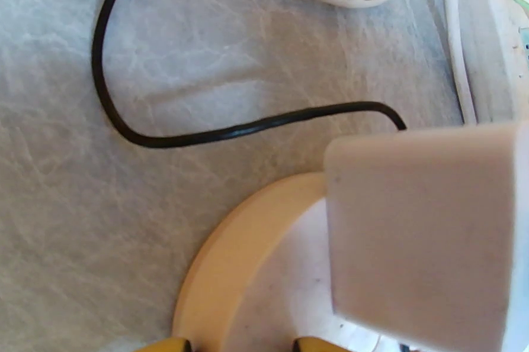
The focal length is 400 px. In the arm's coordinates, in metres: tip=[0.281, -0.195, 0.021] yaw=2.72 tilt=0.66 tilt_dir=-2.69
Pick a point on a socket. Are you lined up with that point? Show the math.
Socket: pixel (234, 283)
Spot straight below the gripper: (207, 332)
Gap right in the image ≈ 0.003 m
Gap up in the image ≈ 0.016 m
Image right, in the arm's axes = (cos(yaw), sin(yaw)) = (cos(2.72), sin(2.72)) = (-0.912, 0.409)
Image up, in the arm's axes = (-sin(yaw), cos(yaw)) = (-0.409, -0.912)
Move = gap right × image right + gap up × image up = 0.003 × (-0.912, 0.409) + 0.016 × (-0.409, -0.912) = (-0.009, -0.013) m
Target = tip + move = (0.281, -0.195) + (-0.009, -0.013) = (0.272, -0.208) m
Length of the move = √((-0.009)² + (-0.013)²) = 0.016 m
Lined up (within 0.02 m)? 0.016 < 0.02, so yes
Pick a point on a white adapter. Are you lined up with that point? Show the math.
White adapter: pixel (428, 235)
Spot straight below the gripper: (207, 332)
Gap right in the image ≈ 0.024 m
Gap up in the image ≈ 0.029 m
Image right, in the arm's axes = (cos(yaw), sin(yaw)) = (cos(2.72), sin(2.72)) = (-0.912, 0.409)
Image up, in the arm's axes = (-sin(yaw), cos(yaw)) = (-0.409, -0.912)
Move = gap right × image right + gap up × image up = 0.024 × (-0.912, 0.409) + 0.029 × (-0.409, -0.912) = (-0.034, -0.017) m
Target = tip + move = (0.281, -0.195) + (-0.034, -0.017) = (0.247, -0.212) m
Length of the move = √((-0.034)² + (-0.017)²) = 0.038 m
Lined up (within 0.02 m)? 0.038 ≥ 0.02, so no
